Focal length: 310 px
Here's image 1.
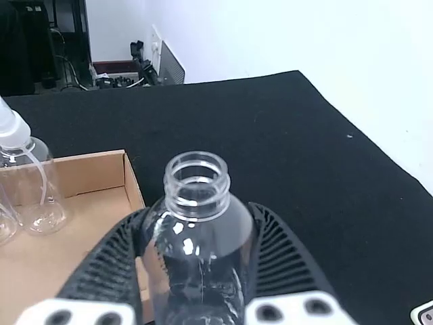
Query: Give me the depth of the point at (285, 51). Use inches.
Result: 25.4 in
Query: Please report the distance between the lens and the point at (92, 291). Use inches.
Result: 3.3 in
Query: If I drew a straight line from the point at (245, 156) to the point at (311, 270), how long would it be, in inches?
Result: 12.1 in
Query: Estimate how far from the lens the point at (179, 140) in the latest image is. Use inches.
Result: 15.6 in
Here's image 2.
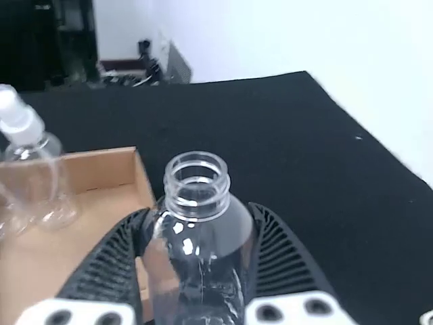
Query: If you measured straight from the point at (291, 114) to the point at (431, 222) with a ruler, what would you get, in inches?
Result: 8.8 in
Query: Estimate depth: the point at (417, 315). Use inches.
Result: 10.9 in
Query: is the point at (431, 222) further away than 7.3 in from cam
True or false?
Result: true
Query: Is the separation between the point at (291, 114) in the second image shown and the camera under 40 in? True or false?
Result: true
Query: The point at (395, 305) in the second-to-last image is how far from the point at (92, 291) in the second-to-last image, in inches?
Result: 12.0 in
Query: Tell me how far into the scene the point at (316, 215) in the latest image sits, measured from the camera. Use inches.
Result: 13.4 in
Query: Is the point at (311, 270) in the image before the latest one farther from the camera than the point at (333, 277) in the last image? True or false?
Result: false
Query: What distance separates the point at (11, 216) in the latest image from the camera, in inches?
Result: 11.2 in
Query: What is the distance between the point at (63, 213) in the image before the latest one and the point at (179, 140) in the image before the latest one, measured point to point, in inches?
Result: 6.3 in
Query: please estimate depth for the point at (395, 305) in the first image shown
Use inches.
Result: 11.3 in
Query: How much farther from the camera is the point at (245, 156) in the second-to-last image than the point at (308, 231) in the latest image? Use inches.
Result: 2.8 in
